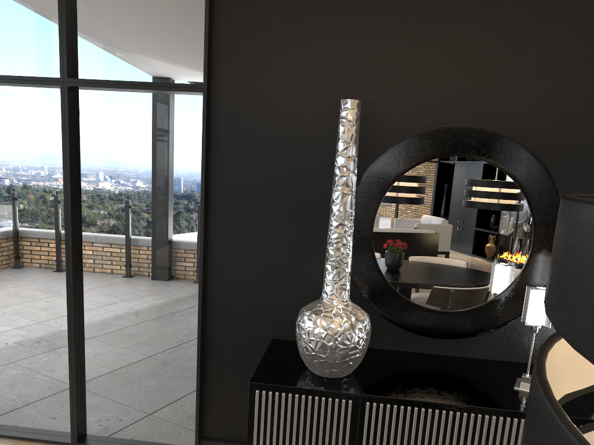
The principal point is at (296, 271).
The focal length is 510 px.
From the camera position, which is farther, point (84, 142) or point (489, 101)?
point (84, 142)

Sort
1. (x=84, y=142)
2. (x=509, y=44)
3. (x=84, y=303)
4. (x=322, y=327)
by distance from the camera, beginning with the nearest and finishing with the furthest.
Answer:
(x=322, y=327), (x=509, y=44), (x=84, y=142), (x=84, y=303)

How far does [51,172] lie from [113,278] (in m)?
0.65

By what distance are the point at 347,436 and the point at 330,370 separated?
28 cm

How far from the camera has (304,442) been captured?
2.23m

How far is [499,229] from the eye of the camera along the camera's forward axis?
2.52m

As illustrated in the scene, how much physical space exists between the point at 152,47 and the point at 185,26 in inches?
7.6

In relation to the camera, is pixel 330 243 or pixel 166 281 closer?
pixel 330 243

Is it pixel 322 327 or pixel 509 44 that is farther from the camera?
pixel 509 44

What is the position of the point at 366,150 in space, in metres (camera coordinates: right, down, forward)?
(0.34, -0.60, 2.54)

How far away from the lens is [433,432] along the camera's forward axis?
2136mm

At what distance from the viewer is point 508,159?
8.00ft

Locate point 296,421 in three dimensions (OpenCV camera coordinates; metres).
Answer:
(0.00, 0.65, 2.20)

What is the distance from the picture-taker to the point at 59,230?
9.18 feet

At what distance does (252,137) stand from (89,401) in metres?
1.78

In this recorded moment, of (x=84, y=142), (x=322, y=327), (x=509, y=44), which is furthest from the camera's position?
(x=84, y=142)

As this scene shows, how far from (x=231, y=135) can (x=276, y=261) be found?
2.24 ft

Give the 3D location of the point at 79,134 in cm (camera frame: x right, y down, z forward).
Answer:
(-114, -72, 268)

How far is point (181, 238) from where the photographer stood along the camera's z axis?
273cm

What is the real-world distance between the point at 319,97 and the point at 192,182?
0.78m

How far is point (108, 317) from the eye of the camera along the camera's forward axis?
9.39 ft

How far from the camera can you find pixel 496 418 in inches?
82.7

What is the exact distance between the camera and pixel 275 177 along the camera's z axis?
261 cm
